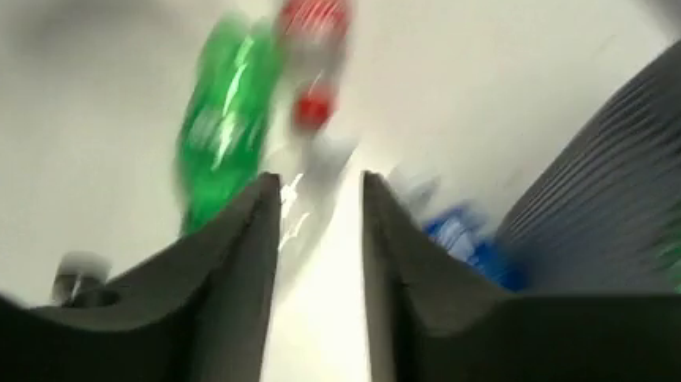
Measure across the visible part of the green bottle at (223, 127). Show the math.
Real span ≈ 5.8 cm
Edge pixels: (186, 120), (264, 136)
Span in the image = √((264 − 186)² + (136 − 120)²) = 80 px
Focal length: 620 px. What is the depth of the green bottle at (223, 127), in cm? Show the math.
Depth = focal length × real span / span in the image = 620 × 5.8 / 80 = 45.0 cm
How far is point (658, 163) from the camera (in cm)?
25.1
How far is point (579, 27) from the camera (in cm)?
57.1
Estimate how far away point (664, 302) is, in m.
0.03
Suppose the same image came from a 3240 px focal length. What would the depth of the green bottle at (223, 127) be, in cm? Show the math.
Depth = focal length × real span / span in the image = 3240 × 5.8 / 80 = 234.9 cm
